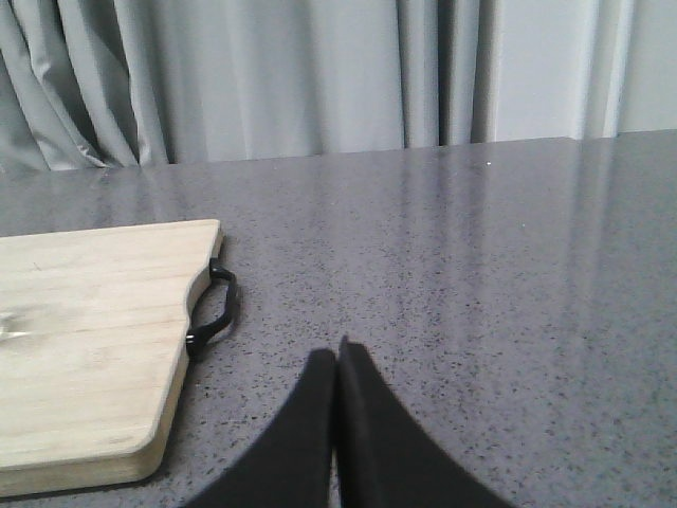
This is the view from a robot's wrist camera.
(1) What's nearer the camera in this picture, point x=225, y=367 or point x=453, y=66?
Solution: Point x=225, y=367
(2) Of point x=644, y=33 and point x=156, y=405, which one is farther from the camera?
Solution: Point x=644, y=33
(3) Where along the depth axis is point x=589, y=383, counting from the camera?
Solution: Approx. 255 millimetres
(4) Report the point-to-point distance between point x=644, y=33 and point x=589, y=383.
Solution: Approx. 651 millimetres
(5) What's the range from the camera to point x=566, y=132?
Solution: Approx. 766 millimetres
